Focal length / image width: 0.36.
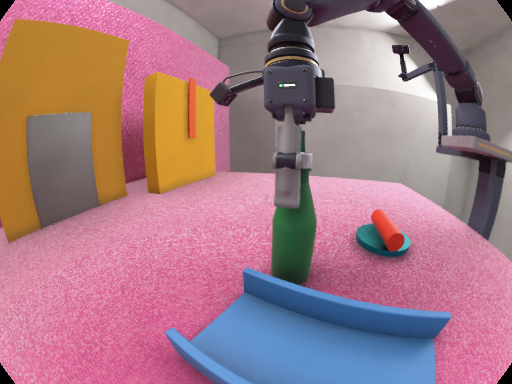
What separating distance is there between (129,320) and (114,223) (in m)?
0.349

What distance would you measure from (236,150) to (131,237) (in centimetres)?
222.2

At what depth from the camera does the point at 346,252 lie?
0.955 feet

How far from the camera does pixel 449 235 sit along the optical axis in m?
0.274

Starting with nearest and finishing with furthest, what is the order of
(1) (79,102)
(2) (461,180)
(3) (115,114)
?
(1) (79,102) < (3) (115,114) < (2) (461,180)

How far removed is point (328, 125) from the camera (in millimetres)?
1753

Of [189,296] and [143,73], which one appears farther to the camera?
[143,73]

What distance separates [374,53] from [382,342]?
2.717 metres

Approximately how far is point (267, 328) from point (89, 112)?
78.6 cm

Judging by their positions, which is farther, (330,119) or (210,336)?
(330,119)

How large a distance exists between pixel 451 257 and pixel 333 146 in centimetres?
175.4

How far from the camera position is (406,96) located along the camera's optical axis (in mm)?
1351

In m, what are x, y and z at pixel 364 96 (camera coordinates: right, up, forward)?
(1.138, 1.001, 1.535)

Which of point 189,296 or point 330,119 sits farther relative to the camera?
point 330,119

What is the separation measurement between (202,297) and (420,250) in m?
0.398

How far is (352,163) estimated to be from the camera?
5.791ft

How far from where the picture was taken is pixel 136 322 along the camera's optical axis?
144mm

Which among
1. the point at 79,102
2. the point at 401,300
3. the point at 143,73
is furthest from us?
the point at 143,73

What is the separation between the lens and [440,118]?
408mm

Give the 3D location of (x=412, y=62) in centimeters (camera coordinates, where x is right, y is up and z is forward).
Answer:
(201.7, 166.9, 135.0)

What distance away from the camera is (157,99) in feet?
1.940

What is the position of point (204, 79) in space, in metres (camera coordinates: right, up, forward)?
(-0.491, 1.072, 1.499)

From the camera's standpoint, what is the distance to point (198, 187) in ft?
2.570
